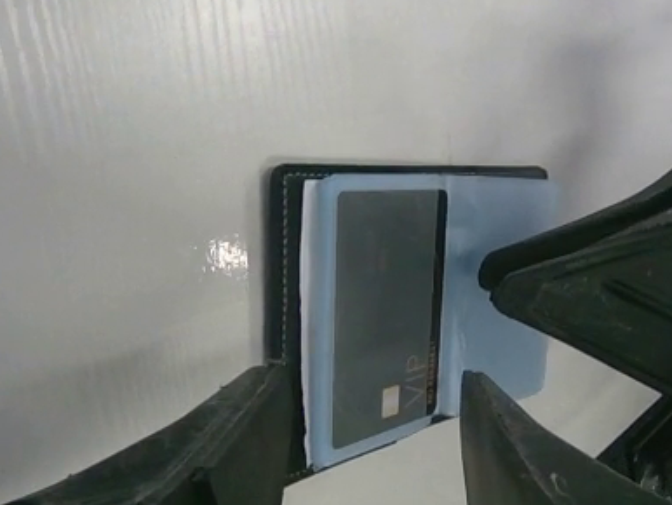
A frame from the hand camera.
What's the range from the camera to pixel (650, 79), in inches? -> 14.8 inches
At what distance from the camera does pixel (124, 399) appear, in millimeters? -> 183 millimeters
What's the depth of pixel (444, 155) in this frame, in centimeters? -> 26.2 centimeters
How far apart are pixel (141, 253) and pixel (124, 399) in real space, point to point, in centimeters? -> 3.9 centimeters
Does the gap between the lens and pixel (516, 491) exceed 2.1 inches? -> yes
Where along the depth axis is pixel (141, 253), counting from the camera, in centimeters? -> 18.3 centimeters
